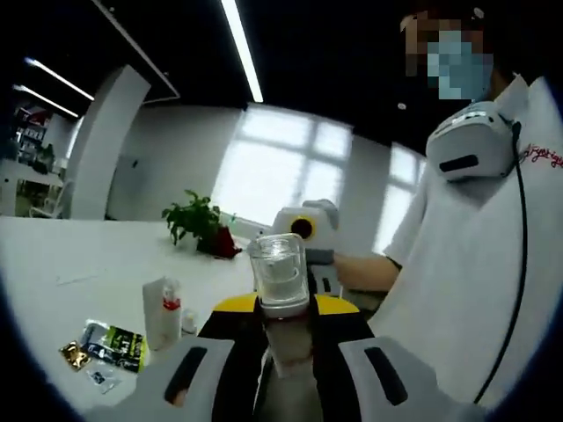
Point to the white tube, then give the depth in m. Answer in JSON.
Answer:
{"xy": [157, 312], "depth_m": 0.237}

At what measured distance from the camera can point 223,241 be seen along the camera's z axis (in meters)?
1.12

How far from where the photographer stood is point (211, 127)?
8.732ft

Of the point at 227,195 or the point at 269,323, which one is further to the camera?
the point at 227,195

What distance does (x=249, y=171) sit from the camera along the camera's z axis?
2.63 meters

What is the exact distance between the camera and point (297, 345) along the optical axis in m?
0.10

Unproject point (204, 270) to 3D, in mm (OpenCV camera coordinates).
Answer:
(-389, 288, 808)

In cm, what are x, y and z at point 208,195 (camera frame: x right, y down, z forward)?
(-113.3, -22.2, 257.2)

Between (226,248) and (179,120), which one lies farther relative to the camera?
(179,120)

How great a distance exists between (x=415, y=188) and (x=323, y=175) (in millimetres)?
1610

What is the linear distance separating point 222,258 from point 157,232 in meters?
0.53

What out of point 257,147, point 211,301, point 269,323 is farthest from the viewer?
point 257,147

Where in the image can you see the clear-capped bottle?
(280, 281)

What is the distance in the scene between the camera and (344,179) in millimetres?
2563

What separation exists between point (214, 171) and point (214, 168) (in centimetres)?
5.6

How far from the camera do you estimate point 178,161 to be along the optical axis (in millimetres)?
2596

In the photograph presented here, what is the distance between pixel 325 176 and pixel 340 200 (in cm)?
41.9

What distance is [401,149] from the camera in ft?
8.43

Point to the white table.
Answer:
[79, 255]

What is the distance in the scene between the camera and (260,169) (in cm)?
263.7
